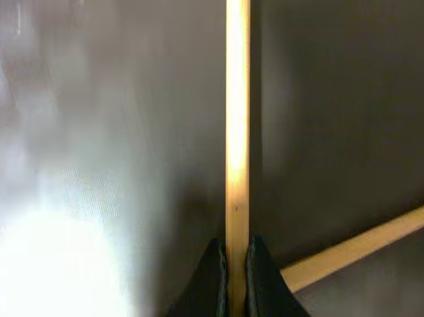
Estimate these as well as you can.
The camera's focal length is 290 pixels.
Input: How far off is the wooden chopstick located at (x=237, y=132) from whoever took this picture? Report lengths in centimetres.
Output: 8.8 centimetres.
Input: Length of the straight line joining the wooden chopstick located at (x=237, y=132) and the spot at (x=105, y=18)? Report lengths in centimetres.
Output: 5.8 centimetres.
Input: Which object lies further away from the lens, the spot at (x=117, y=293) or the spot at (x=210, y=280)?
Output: The spot at (x=117, y=293).
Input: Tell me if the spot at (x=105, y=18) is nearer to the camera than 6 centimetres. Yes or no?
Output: No.
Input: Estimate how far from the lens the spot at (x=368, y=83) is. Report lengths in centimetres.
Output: 10.4 centimetres.
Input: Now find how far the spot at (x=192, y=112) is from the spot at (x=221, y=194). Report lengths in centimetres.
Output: 2.9 centimetres.
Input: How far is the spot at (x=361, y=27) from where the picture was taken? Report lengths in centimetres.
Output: 10.3 centimetres.
